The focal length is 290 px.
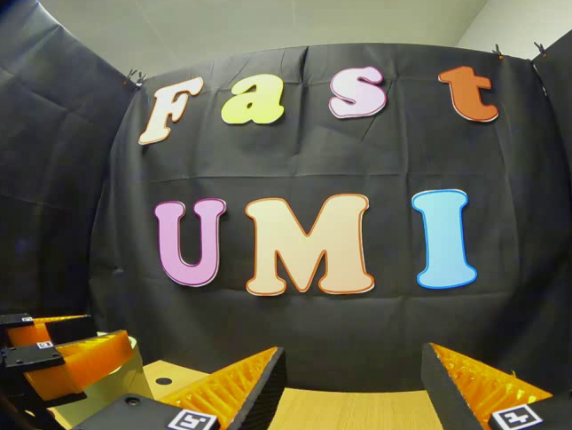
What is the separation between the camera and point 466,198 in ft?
2.247

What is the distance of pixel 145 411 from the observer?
6.6 cm

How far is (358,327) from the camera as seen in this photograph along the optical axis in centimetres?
68.7

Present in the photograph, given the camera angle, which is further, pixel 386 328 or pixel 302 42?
pixel 302 42

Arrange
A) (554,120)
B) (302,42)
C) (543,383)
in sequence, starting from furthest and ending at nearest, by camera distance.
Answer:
(302,42) > (554,120) > (543,383)

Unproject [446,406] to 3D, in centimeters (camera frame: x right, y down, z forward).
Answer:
(6.2, 9.0, 8.2)

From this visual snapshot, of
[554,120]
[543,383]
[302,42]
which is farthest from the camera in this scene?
[302,42]

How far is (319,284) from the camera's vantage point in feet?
2.418

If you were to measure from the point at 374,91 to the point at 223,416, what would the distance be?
998 millimetres

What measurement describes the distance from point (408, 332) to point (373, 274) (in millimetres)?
200

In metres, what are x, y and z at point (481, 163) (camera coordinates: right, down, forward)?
(0.551, -0.186, 0.699)

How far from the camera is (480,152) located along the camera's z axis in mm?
709

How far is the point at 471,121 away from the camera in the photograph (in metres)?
0.742

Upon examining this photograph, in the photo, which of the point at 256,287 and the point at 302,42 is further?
the point at 302,42

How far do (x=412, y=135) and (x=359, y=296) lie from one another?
543 millimetres

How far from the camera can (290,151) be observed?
86.5 centimetres

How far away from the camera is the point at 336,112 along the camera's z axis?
867mm

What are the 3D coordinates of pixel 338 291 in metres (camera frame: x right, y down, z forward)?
(0.131, 0.222, 0.718)

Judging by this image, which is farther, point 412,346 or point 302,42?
point 302,42

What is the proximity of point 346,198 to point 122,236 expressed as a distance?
0.796 m

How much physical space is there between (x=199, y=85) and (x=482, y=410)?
1.269 metres

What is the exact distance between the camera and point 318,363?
699 millimetres

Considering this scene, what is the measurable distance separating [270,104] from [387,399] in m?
1.096
